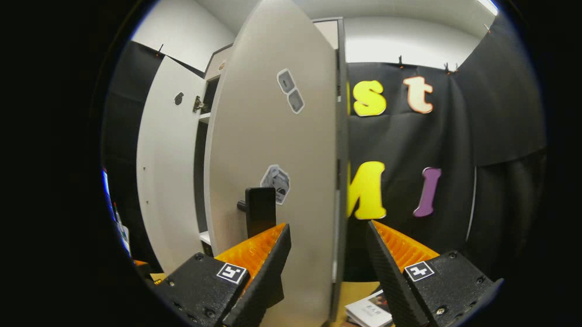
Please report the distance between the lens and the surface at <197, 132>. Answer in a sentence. Relative to the camera, the surface at <197, 132> sits at a depth of 547 mm.
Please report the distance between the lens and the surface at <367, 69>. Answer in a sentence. Relative to the camera, the surface at <367, 69> sits at a depth of 857 mm.
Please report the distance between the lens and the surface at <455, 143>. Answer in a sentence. Relative to the camera, the surface at <455, 143> sits at a depth of 672 mm.
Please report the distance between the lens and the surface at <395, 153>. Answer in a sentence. Relative to the camera, the surface at <395, 153> sits at a depth of 784 mm.
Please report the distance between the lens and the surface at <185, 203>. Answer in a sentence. Relative to the camera, the surface at <185, 203> sits at a depth of 498 mm.
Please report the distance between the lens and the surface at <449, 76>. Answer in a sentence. Relative to the camera, the surface at <449, 76> sits at a depth of 647 mm.
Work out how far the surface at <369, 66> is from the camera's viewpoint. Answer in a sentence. The distance from the camera to the surface at <369, 66> is 855 mm.
